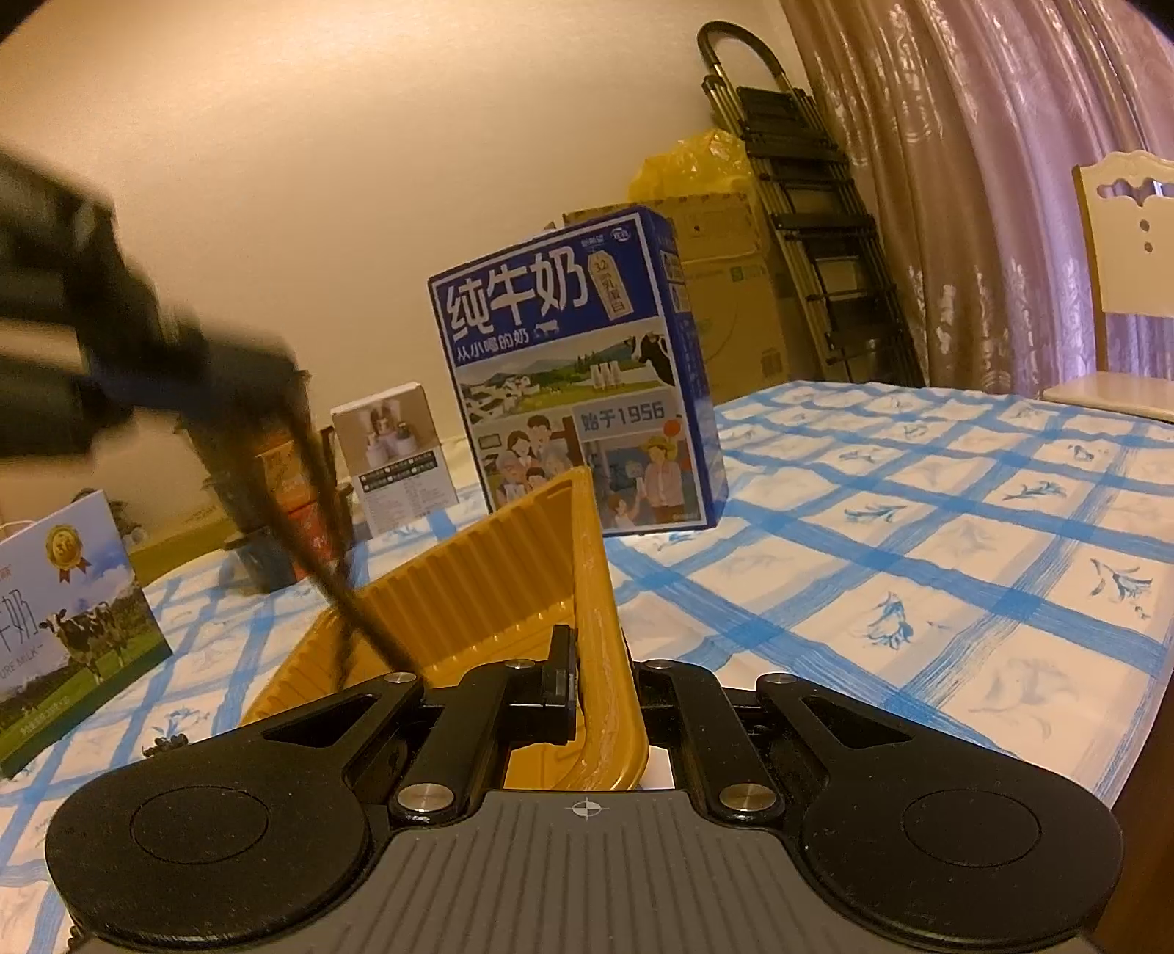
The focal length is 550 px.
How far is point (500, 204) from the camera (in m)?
1.24
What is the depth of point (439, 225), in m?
1.20
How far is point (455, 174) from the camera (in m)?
1.19
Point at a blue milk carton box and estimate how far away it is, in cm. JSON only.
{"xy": [580, 375], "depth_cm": 46.5}
